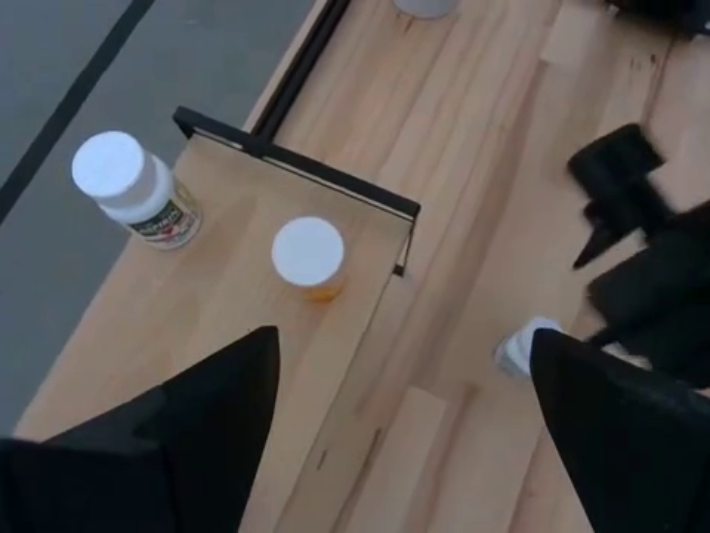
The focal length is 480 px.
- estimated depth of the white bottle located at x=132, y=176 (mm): 288
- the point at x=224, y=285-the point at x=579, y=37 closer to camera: point at x=224, y=285
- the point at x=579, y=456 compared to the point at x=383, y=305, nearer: point at x=579, y=456
